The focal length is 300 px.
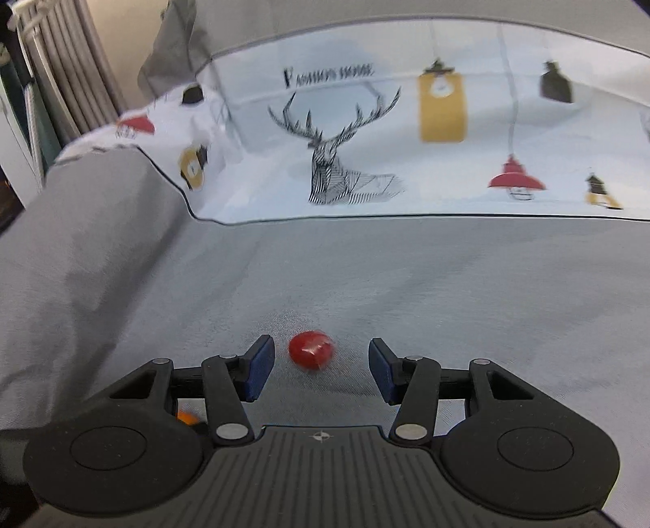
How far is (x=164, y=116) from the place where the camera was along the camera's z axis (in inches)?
14.29

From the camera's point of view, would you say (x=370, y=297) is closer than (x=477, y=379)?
No

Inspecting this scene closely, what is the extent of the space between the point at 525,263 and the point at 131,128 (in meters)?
0.510

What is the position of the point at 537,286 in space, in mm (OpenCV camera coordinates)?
(193, 12, 224)

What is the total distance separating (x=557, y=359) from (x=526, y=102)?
0.317 metres

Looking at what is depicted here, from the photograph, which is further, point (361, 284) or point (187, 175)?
point (187, 175)

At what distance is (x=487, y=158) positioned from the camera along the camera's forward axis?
333mm

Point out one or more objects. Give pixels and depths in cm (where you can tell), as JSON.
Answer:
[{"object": "grey armrest", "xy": [81, 244], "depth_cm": 23.1}, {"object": "orange", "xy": [185, 416]}, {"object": "red fruit", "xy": [312, 350], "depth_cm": 21.7}]

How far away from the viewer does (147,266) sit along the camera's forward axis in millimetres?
316

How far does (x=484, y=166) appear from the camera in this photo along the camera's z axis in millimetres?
336

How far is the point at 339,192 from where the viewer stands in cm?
38.5

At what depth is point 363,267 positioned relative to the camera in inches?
11.37

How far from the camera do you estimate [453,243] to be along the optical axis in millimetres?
283

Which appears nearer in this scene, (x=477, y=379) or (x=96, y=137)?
(x=477, y=379)

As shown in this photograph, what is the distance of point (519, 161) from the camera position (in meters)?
0.323

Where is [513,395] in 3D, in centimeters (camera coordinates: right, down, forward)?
(5.4, 3.5, 6.9)

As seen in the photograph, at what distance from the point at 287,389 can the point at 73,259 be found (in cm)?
23.8

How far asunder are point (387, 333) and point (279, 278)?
123mm
